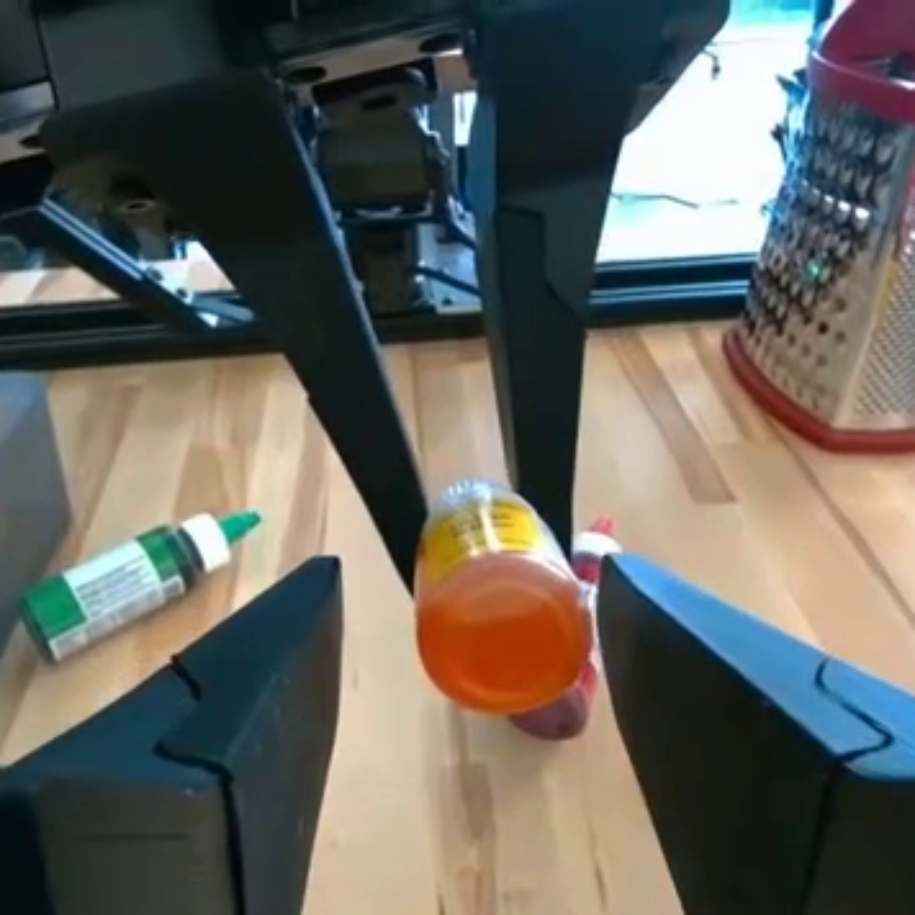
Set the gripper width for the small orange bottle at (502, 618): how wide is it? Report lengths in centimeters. 1.7
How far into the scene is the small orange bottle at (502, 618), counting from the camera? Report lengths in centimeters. 8.9
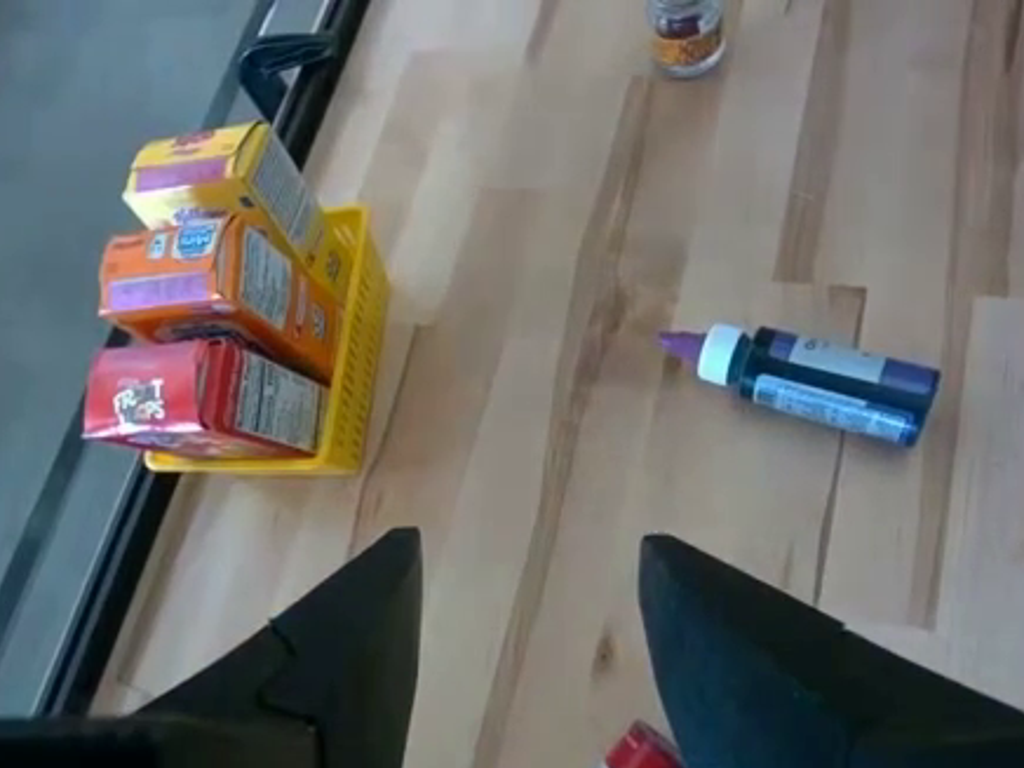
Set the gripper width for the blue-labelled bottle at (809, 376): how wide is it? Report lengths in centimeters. 3.3
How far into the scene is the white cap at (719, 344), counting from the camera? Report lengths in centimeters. 34.9
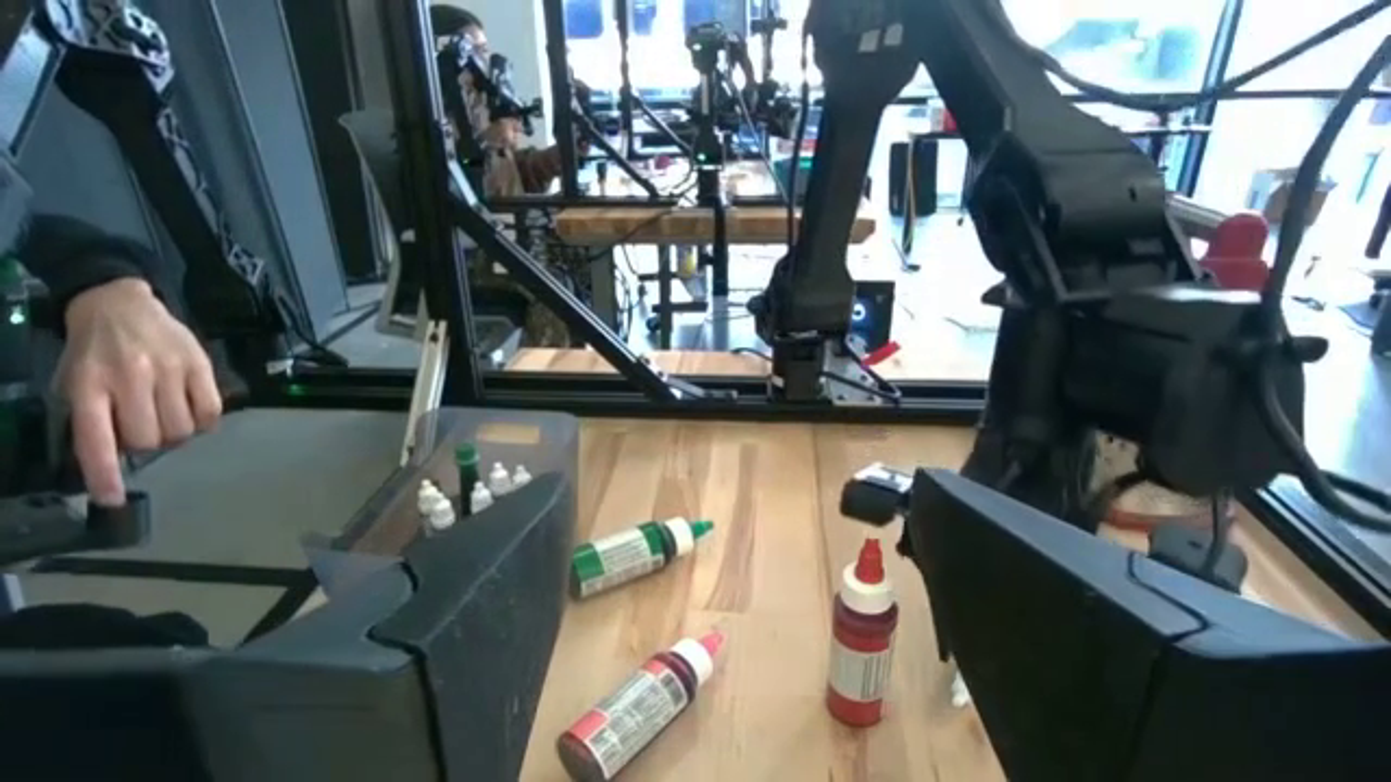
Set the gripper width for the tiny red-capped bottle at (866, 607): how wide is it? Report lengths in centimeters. 3.1
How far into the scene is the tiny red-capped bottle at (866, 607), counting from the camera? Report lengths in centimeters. 36.7
